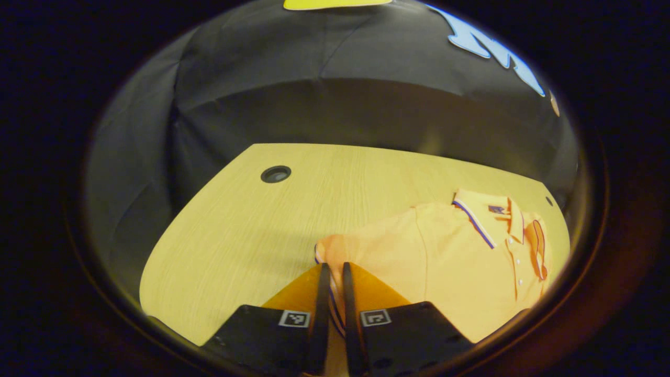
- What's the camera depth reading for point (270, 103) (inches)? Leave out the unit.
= 12.6
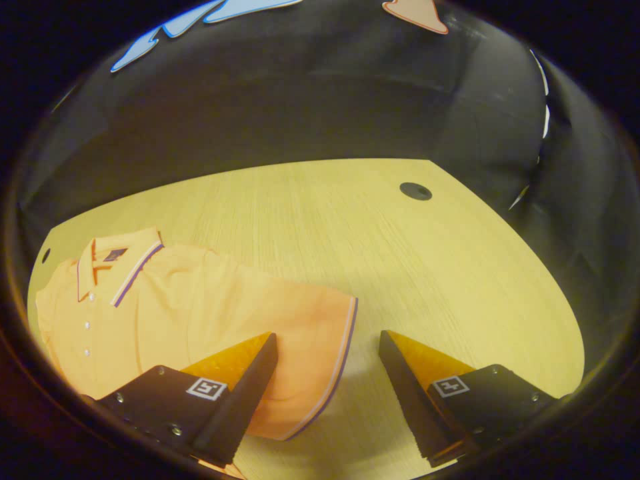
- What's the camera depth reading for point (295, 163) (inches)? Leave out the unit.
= 13.7
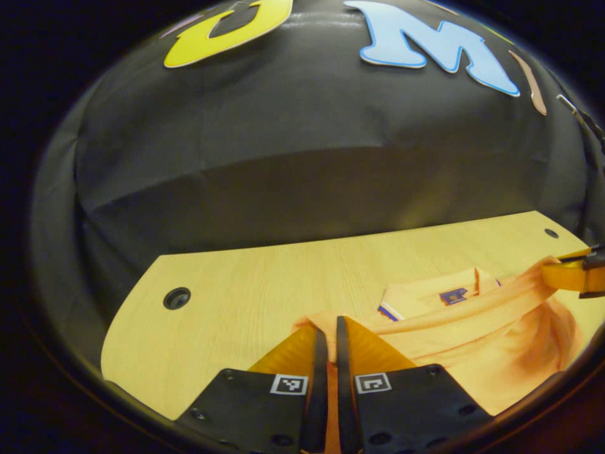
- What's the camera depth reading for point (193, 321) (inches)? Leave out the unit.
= 8.5
